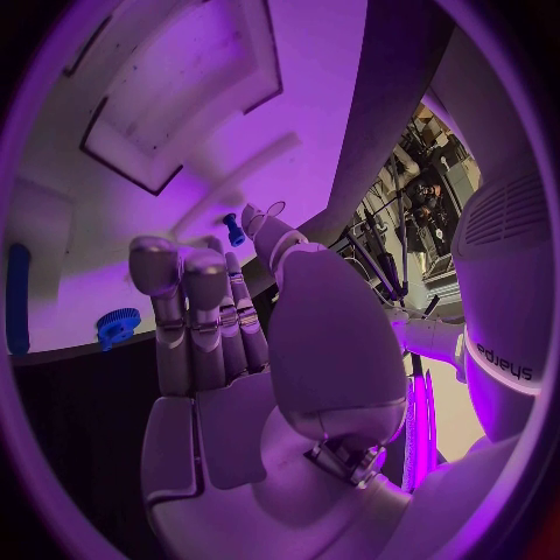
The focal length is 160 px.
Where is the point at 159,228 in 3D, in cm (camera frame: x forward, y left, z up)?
(9.2, 8.3, 2.9)

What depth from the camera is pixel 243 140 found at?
7.6 centimetres

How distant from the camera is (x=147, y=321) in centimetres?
21.6

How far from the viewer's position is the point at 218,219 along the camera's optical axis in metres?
0.12

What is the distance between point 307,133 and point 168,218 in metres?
0.11

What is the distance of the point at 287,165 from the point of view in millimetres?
106

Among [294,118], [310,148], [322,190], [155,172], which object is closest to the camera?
[155,172]

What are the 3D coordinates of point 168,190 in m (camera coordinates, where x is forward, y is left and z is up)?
(0.075, 0.063, 0.042)

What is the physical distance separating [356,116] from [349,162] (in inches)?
2.65

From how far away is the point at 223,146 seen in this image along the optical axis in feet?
0.24

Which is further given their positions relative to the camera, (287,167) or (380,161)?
(380,161)

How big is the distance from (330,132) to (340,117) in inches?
0.50

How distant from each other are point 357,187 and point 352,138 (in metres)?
0.14

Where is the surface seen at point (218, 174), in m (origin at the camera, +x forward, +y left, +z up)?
(0.088, 0.036, 0.054)

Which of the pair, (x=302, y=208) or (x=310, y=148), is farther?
(x=302, y=208)

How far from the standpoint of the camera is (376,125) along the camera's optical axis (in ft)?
0.37

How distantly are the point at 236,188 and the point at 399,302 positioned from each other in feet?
2.71

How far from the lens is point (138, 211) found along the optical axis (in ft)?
0.23

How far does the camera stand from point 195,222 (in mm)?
106

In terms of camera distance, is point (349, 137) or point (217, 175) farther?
point (349, 137)

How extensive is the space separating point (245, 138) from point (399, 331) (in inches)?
22.44

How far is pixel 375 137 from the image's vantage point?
0.13m

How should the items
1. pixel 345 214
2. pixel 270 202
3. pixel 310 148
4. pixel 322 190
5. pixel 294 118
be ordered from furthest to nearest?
pixel 345 214, pixel 322 190, pixel 270 202, pixel 310 148, pixel 294 118
